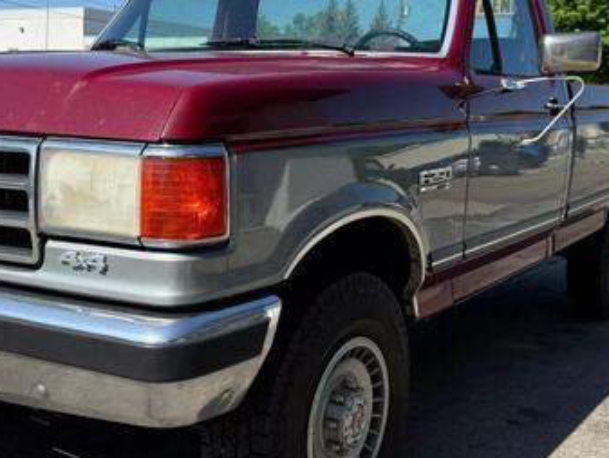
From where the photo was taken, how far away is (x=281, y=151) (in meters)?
2.25

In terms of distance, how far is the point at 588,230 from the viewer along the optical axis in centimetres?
521

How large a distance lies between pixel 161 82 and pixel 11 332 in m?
0.71

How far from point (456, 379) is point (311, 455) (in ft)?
7.10

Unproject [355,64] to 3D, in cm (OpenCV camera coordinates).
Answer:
(17, -56, 303)

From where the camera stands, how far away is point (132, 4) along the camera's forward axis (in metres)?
4.09

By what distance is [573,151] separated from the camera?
15.1 feet

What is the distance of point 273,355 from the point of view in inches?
92.4

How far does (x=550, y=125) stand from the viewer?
13.6ft

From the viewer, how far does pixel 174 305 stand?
1.98 metres

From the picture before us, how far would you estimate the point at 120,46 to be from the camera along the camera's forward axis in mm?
3801

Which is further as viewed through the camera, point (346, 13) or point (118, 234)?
point (346, 13)

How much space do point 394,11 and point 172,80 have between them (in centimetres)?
166

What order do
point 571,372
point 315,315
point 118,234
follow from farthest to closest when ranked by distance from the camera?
1. point 571,372
2. point 315,315
3. point 118,234

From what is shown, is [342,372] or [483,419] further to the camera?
[483,419]

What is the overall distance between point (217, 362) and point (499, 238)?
2.04 m

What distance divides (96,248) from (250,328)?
0.41 metres

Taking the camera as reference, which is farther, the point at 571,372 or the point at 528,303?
the point at 528,303

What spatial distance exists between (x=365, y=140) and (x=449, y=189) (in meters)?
0.66

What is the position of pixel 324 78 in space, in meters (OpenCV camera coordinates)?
(0.05, -0.42, 2.52)

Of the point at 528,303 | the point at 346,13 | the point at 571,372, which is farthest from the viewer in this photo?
the point at 528,303

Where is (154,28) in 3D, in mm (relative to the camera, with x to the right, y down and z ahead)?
(-668, -891, 3901)

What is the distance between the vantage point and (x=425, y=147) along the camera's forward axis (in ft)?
9.78
